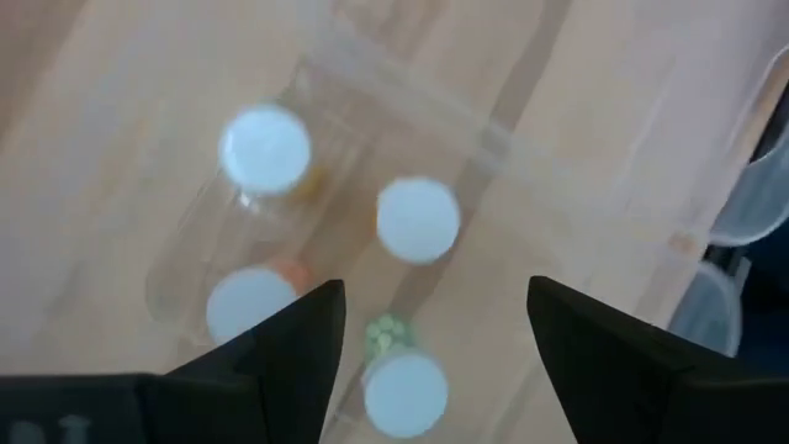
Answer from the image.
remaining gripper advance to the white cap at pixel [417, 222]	2.2 cm
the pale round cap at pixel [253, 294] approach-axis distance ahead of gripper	0.8 cm
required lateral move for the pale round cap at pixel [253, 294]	left
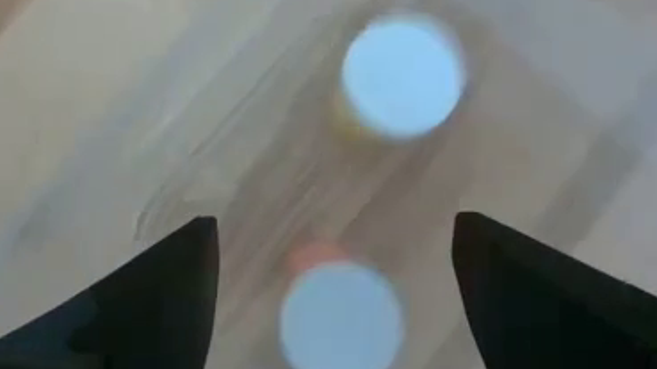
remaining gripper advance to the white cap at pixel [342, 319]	0.8 cm
